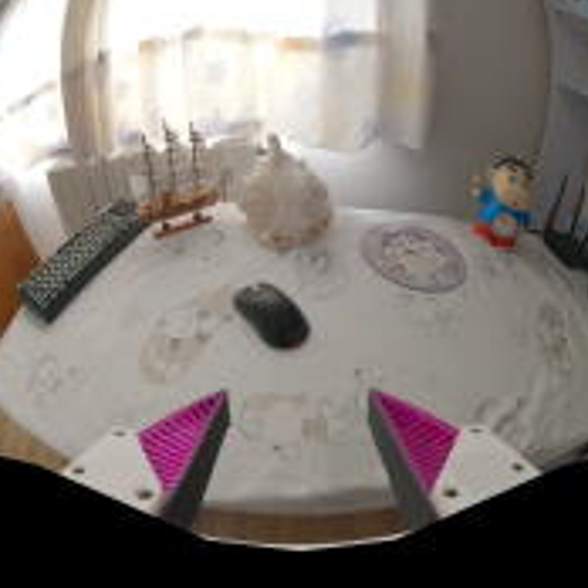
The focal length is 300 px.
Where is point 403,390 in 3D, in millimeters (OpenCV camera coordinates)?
(137, 122, 341)

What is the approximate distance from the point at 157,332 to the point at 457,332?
0.450 metres

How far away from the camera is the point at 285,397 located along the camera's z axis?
33.5 cm

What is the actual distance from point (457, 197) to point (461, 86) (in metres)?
0.384

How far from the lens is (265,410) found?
32.1cm

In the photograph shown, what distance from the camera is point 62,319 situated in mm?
382

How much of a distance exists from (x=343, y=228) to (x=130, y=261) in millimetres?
437

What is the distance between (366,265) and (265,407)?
0.313 m

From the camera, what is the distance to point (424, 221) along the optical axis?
64.0 cm

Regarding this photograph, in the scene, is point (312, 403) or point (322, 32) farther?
point (322, 32)

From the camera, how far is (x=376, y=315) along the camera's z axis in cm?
43.1

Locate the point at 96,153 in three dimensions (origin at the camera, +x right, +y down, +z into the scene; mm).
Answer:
(-632, -435, 696)

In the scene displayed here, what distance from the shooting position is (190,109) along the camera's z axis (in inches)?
25.13

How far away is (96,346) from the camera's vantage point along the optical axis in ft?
1.179

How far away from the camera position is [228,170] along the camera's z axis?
579 mm

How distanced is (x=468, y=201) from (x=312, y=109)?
59.8 cm

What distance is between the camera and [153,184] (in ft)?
1.594

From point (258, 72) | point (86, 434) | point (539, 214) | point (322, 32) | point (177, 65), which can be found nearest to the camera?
point (86, 434)

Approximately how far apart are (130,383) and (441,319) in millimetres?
461

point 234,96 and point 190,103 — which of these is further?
point 234,96

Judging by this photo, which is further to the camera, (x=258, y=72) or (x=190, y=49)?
(x=258, y=72)

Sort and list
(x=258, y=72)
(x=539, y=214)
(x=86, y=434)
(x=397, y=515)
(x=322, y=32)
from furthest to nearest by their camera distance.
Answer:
1. (x=397, y=515)
2. (x=539, y=214)
3. (x=258, y=72)
4. (x=322, y=32)
5. (x=86, y=434)

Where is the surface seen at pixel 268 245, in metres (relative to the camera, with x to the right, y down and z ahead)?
(-0.047, -0.091, 0.545)
